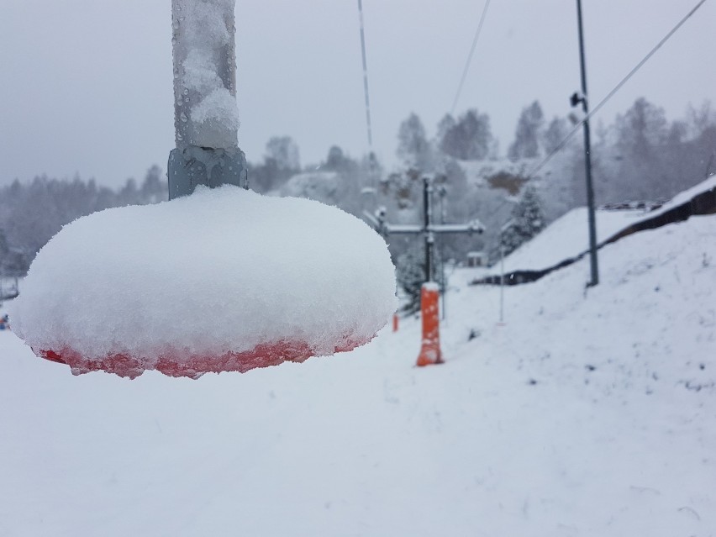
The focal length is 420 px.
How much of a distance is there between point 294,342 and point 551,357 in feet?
29.4

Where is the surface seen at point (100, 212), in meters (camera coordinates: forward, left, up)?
(1.20, 0.73, 0.16)

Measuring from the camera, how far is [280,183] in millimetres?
78688

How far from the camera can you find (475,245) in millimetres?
62812

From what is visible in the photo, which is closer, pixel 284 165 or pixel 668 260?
pixel 668 260

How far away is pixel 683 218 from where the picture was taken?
42.8 ft

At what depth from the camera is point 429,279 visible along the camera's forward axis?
38.7 feet

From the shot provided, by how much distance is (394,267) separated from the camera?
1.27 m

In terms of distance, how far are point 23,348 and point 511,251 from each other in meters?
44.4

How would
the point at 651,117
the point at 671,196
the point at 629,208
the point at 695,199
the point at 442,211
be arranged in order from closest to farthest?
the point at 695,199 < the point at 442,211 < the point at 629,208 < the point at 671,196 < the point at 651,117

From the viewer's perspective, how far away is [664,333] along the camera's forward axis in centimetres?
721

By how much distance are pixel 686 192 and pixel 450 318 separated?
10400mm

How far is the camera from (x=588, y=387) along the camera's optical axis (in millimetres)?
6945

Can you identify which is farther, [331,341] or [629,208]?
[629,208]

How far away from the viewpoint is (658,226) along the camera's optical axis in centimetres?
1496

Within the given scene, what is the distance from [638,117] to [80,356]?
83218mm

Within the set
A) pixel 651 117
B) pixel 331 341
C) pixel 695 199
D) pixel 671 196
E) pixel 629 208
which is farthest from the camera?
pixel 651 117

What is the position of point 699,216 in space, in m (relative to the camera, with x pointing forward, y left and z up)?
(11.36, -9.22, 1.41)

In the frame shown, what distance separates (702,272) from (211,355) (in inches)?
399

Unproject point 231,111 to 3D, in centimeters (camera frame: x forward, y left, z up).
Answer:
(103, 31, 38)

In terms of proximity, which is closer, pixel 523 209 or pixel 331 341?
pixel 331 341

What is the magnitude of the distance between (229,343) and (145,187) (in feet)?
56.6

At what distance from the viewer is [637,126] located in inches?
2623
